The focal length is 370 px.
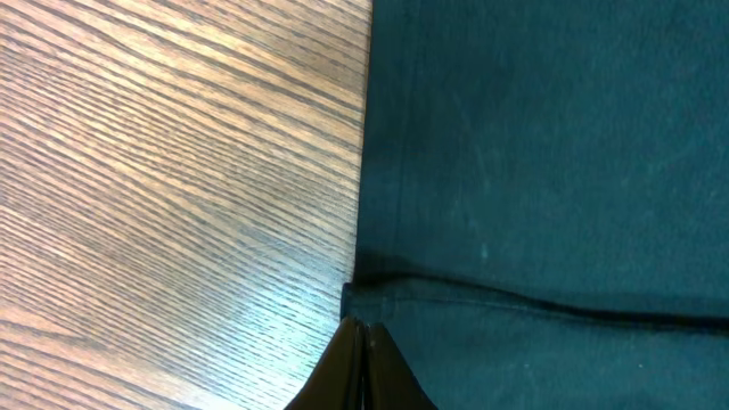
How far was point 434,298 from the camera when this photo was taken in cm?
16.3

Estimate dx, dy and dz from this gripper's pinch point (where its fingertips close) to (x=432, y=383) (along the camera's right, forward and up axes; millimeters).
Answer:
(32, 77, -49)

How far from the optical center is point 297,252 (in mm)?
165

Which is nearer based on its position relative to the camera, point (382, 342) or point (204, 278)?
point (382, 342)

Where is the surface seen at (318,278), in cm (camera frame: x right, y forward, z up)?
(-2.2, 16.7, -3.2)

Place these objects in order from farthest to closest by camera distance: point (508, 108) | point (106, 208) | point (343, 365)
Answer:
point (106, 208)
point (508, 108)
point (343, 365)

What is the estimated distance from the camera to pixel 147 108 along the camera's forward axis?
157mm

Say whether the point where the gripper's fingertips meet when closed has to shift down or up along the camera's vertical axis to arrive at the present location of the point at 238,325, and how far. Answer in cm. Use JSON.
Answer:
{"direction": "down", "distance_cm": 2.3}

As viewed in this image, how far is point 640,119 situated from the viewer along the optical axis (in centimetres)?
14.3

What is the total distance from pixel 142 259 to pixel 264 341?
69 mm

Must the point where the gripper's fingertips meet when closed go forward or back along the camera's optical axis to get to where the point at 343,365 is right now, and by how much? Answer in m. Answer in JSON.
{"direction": "back", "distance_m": 0.027}

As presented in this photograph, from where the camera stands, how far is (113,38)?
152 mm

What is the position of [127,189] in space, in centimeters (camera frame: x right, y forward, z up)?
(-10.8, 16.5, 0.8)

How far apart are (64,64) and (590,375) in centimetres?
26.7

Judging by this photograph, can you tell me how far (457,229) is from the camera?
15.7cm

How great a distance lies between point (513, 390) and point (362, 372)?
0.127 m

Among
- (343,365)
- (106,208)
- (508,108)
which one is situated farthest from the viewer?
(106,208)

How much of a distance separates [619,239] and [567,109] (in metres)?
0.059

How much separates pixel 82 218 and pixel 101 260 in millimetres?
21

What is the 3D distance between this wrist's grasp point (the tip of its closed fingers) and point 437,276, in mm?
74

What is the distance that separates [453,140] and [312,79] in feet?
0.205

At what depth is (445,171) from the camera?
15.3 cm

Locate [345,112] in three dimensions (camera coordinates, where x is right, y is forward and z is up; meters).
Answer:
(-0.008, 0.151, 0.038)

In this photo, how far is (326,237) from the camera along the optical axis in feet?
0.533

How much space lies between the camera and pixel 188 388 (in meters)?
0.184

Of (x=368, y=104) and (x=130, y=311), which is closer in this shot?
(x=368, y=104)

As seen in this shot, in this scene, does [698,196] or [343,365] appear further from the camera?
[698,196]
